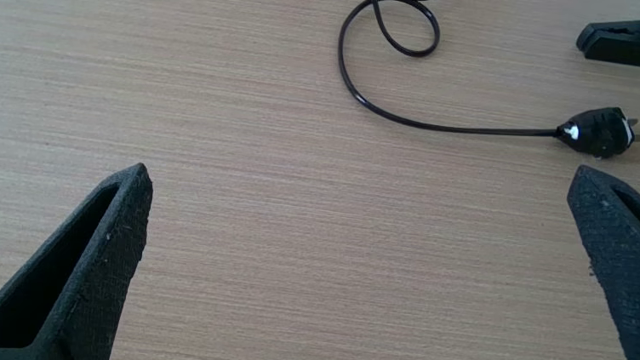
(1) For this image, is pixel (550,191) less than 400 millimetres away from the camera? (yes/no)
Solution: yes
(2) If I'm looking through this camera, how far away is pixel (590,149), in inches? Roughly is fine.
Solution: 13 inches
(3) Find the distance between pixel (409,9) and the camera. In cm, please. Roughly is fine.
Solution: 41 centimetres
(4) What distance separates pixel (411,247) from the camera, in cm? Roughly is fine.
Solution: 30 centimetres
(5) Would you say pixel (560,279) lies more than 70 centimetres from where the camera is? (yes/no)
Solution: no
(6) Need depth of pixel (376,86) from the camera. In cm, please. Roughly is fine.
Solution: 36 centimetres
